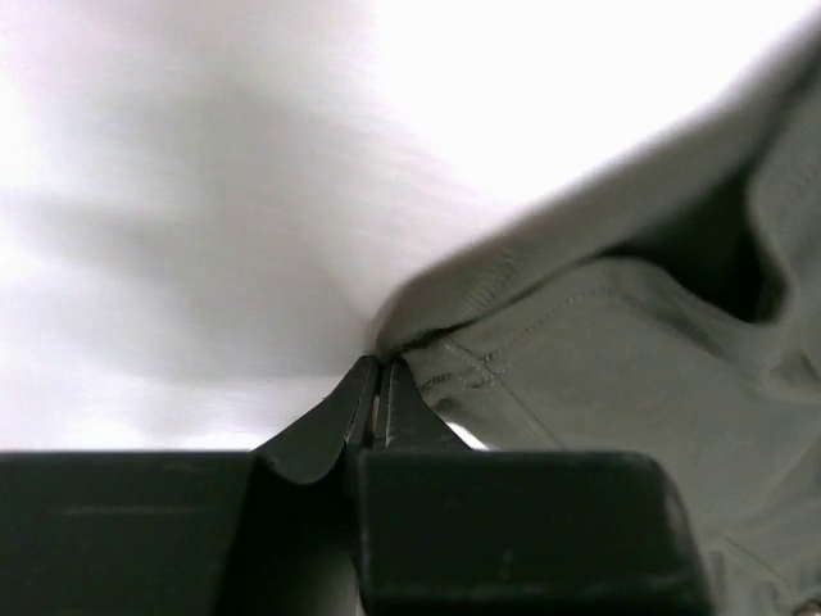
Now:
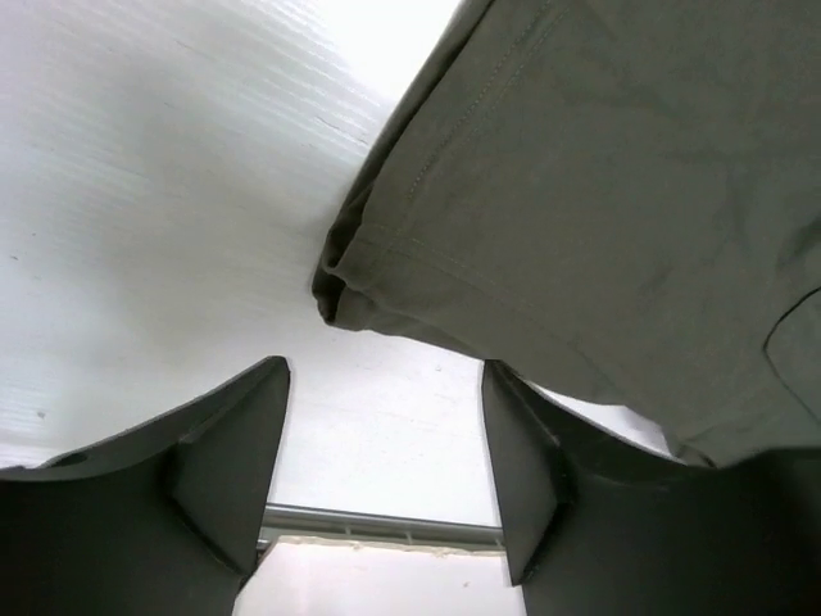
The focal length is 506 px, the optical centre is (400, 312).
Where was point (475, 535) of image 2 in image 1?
out of view
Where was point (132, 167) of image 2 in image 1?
hidden
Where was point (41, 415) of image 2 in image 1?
out of view
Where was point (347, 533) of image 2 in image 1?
out of view
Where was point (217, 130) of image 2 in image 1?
hidden
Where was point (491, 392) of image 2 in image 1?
on the gripper
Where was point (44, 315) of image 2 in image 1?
out of view
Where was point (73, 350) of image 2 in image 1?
out of view
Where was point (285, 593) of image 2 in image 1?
out of view
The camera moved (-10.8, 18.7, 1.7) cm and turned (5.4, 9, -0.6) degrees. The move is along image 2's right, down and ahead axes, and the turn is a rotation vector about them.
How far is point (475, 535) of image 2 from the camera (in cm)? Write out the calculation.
Same point in image 1: out of view, so can't triangulate
Depth by eye ≈ 39.8 cm
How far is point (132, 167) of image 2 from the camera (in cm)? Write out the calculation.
Same point in image 1: hidden, so can't triangulate
Depth by eye ≈ 16.7 cm
